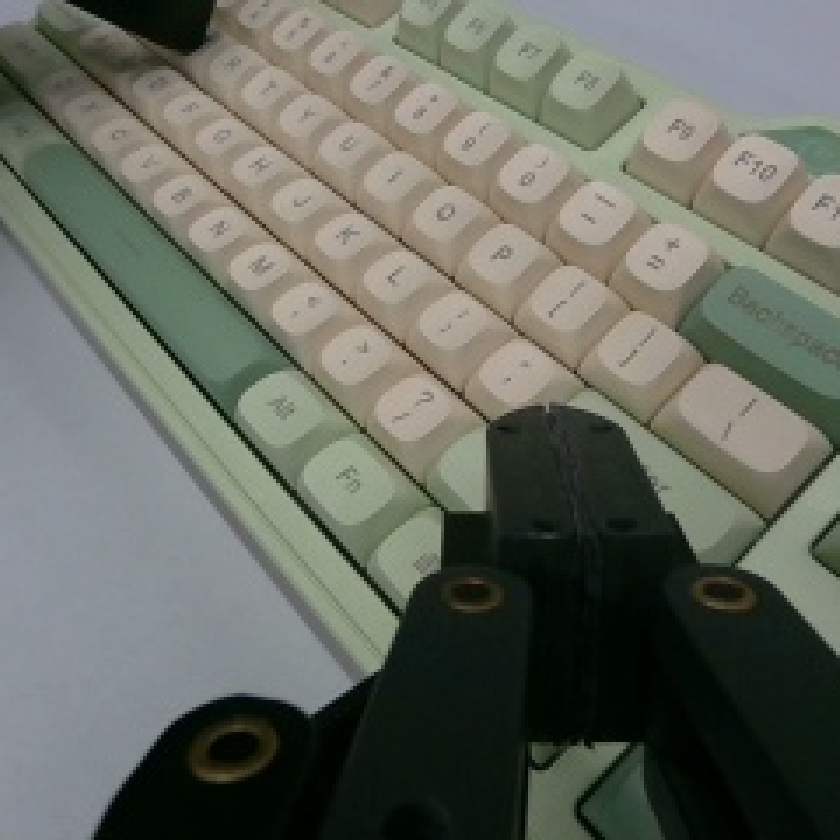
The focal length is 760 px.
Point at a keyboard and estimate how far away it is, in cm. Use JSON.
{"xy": [386, 222], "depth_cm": 18.1}
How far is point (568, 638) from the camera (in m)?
0.077
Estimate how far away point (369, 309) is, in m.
0.168
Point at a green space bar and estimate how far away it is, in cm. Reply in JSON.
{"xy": [222, 348], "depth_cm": 16.7}
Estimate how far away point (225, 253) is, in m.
0.181
